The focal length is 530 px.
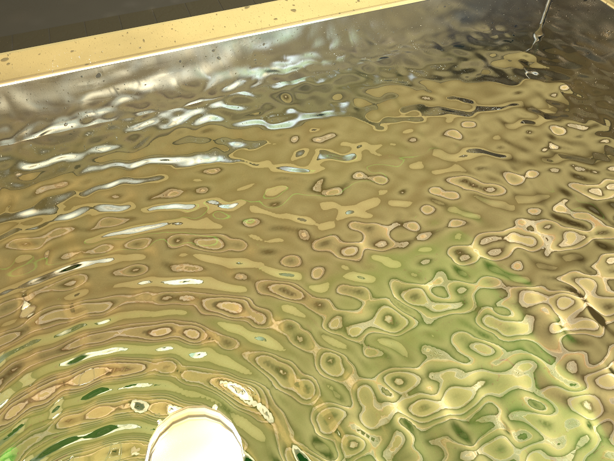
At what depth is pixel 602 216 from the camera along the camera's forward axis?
795 millimetres

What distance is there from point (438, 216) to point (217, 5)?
2088mm

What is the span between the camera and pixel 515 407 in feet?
2.00

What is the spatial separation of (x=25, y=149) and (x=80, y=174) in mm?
131

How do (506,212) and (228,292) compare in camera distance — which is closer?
(228,292)

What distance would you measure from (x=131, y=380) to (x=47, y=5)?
2473mm

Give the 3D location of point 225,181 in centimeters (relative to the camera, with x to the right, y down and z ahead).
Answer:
(-13, -7, 85)

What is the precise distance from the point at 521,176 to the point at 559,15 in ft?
1.54

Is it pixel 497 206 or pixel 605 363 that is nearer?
pixel 605 363

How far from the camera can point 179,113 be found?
972 mm

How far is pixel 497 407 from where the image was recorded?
24.1 inches

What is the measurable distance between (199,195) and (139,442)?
38 cm

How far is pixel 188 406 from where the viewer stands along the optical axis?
30 cm

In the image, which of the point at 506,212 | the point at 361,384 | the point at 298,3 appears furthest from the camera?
the point at 298,3

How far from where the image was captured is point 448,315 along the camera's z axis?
69 cm

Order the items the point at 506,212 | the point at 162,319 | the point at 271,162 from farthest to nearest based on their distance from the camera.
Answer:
1. the point at 271,162
2. the point at 506,212
3. the point at 162,319

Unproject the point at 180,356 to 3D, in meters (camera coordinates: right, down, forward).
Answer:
(-0.15, 0.16, 0.65)

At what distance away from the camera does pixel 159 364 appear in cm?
65

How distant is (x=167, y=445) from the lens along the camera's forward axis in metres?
0.26

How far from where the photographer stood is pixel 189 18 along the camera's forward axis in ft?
3.15

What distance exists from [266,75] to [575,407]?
735mm

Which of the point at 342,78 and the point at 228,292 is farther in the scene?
the point at 342,78

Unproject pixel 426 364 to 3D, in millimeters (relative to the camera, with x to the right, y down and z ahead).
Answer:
(144, 172, 643)
